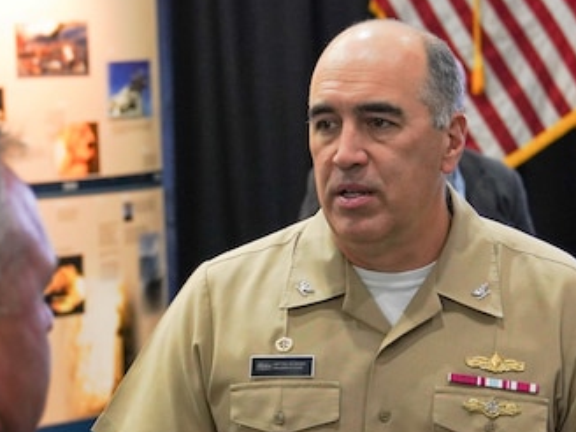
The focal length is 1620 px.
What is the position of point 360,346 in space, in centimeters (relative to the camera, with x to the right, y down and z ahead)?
(12, 21, 260)

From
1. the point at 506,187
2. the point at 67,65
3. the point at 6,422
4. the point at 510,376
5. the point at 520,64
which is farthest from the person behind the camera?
the point at 520,64

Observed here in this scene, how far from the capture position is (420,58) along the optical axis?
2776mm

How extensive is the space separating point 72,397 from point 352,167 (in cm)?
295

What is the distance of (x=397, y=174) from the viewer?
2.70 metres

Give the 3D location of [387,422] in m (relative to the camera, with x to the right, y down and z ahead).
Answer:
(0.16, 0.33, 2.55)

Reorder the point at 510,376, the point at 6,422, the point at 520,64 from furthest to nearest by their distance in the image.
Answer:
the point at 520,64, the point at 510,376, the point at 6,422

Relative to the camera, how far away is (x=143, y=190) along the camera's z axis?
5.60 metres

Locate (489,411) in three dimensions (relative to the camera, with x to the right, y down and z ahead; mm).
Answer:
(313, 305, 2511)

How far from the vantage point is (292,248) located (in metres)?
2.75

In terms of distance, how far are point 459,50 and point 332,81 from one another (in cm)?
448

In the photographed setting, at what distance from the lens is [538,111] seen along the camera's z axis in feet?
23.6

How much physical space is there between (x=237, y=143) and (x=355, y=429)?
502 centimetres

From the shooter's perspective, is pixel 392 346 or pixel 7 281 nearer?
pixel 7 281

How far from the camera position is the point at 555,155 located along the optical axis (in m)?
7.72

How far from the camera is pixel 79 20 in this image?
5481 mm

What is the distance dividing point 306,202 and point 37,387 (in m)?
3.11

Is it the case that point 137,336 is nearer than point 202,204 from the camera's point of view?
Yes

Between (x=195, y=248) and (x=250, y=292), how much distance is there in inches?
192

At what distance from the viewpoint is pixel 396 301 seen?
105 inches

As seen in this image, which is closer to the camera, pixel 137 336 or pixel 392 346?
pixel 392 346

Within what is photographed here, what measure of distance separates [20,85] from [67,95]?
17 cm

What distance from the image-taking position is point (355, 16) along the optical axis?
7.62 metres
